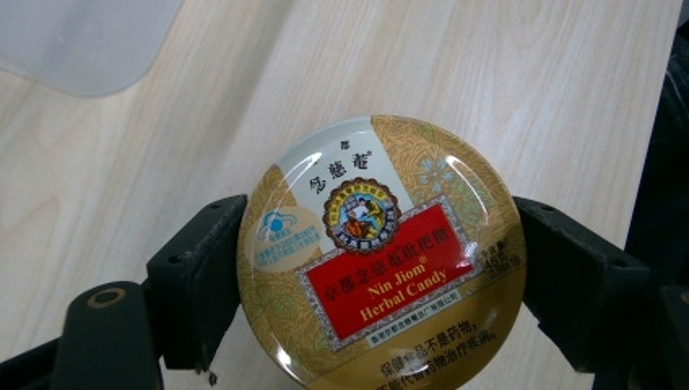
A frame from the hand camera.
Estimate how far from the lens the round gold-and-red herbal candy tin at pixel (381, 255) is. I need it in mm.

81

Length of the straight line joining the spot at (577, 160) and the spot at (597, 95) in mm?

33

For this image, determine the depth of the spot at (379, 134). I need it in mm.

83

Which of the spot at (259, 67) or the spot at (454, 158) is the shorter distance from the camera?

spot at (454, 158)

